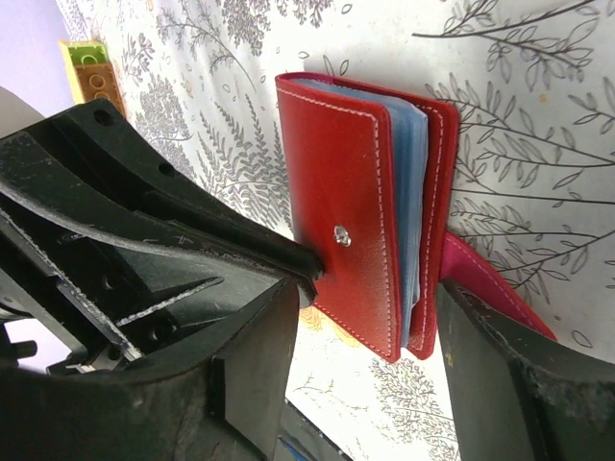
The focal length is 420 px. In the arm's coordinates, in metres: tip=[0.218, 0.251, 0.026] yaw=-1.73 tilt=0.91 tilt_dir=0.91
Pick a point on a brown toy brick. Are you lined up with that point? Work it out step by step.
Brown toy brick: at (94, 74)
Where the gripper would land, going straight down: (375, 281)
Offset right in the image ≈ -0.398 m
Offset up in the image ≈ 0.040 m
Image right, in the arm's axes = (cos(yaw), sin(yaw)) = (cos(-1.73), sin(-1.73)) = (-0.159, -0.987)
Image up, in the arm's axes = (-sin(yaw), cos(yaw)) = (0.987, -0.159)
Move = offset right * image right + offset up * image up = -0.398 * (-0.159, -0.987) + 0.040 * (0.987, -0.159) = (0.103, 0.386) m
New position = tip + move = (0.218, 0.251) + (0.103, 0.386) = (0.321, 0.637) m
Length of the move = sqrt(0.103^2 + 0.386^2) = 0.400 m
Lined up (within 0.02 m)? 0.400 >= 0.02, so no
